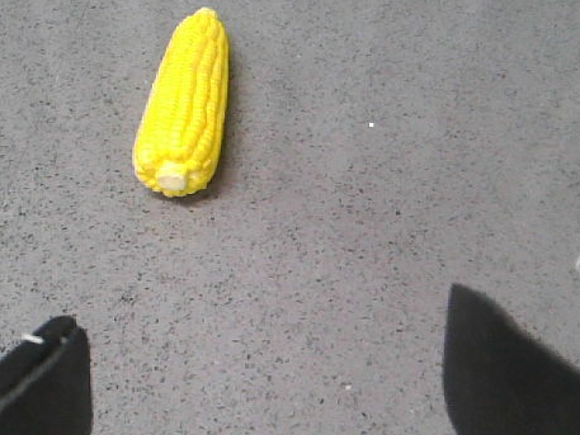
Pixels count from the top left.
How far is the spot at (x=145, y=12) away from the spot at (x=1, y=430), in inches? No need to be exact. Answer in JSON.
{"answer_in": 19}
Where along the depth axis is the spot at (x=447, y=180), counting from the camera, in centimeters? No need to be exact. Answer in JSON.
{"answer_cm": 41}
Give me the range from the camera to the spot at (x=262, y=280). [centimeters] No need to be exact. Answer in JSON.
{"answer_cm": 35}
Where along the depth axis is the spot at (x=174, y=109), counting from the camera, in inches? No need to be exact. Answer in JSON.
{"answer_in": 14}
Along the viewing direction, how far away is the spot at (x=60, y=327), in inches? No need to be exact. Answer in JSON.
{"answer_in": 4}
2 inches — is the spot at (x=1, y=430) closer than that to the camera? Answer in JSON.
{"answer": false}
